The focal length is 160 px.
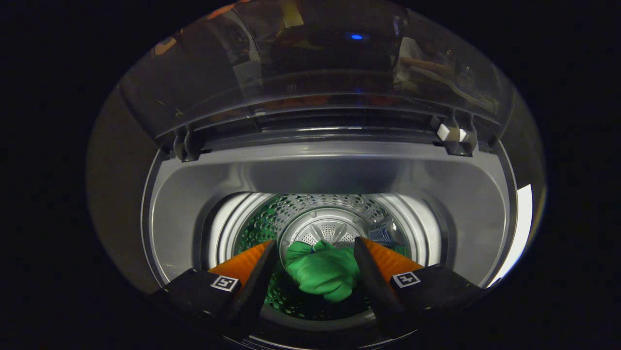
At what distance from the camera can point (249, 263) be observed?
9.7cm

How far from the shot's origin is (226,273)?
0.247 ft

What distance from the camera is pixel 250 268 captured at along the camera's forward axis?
90mm
